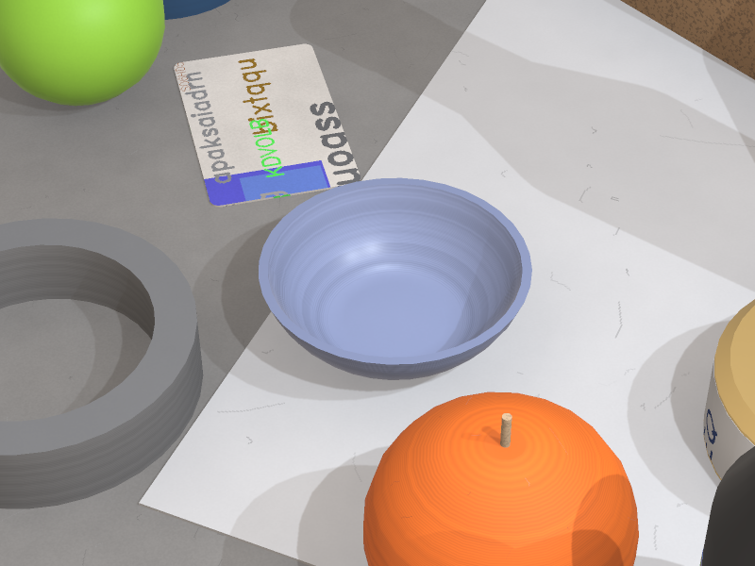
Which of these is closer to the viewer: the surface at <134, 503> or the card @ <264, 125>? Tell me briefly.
That would be the surface at <134, 503>.
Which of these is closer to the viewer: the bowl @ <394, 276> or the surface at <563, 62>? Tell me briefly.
That would be the bowl @ <394, 276>.
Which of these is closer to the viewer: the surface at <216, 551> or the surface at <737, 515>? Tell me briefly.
That would be the surface at <737, 515>.
